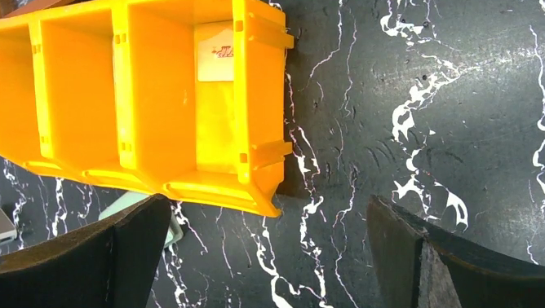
<question>how far away is the pale card near (219, 51) from the camera in this shot
In cm, please. Return JSON.</question>
<answer>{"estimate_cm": 33.4}</answer>
<question>Under 60 cm from the camera, the spot at (436, 128)? Return JSON.</question>
<answer>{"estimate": true}</answer>
<question>Given the spot at (259, 68) and the spot at (107, 182), return the one farther from the camera. Return JSON.</question>
<answer>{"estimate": "spot at (107, 182)"}</answer>
<question>I want to know how far the spot at (527, 22) is from the camera. In cm, please. Return JSON.</question>
<answer>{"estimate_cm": 21.9}</answer>
<question>how far away is the pale card near (219, 51) from the spot at (107, 182)
In cm, please. Return JSON.</question>
<answer>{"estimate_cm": 18.7}</answer>
